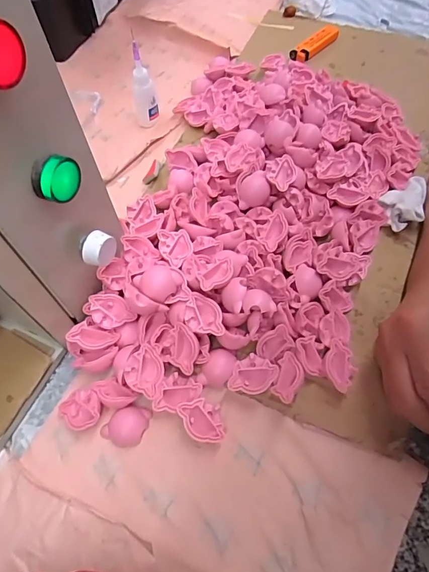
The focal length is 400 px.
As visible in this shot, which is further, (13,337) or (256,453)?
(13,337)

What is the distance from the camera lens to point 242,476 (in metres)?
0.289

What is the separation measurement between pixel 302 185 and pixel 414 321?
0.181 metres

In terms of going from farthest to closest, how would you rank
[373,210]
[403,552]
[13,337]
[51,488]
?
1. [373,210]
2. [13,337]
3. [51,488]
4. [403,552]

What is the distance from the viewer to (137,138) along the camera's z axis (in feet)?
1.519

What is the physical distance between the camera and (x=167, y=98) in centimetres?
49.9

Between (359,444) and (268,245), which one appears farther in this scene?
(268,245)

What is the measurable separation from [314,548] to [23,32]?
13.23 inches

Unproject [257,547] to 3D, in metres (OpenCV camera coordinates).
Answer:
(0.028, 0.170, 0.268)

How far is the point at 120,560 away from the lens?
0.267m

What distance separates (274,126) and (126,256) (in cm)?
20.0

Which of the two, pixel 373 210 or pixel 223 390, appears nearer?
pixel 223 390

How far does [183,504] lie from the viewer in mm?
282

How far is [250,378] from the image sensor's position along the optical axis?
30.4 centimetres

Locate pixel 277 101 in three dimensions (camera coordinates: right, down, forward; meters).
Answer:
(0.068, -0.201, 0.426)

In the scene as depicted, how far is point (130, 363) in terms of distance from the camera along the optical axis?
11.66 inches

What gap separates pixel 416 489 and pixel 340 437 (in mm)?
57

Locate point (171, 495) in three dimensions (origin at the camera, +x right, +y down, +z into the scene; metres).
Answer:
(-0.030, 0.145, 0.285)

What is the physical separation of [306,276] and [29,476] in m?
0.258

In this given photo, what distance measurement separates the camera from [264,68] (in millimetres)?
504

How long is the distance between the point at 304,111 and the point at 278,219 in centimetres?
16.4

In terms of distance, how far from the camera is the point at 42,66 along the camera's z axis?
0.214 metres

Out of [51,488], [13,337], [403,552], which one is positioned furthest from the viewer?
[13,337]
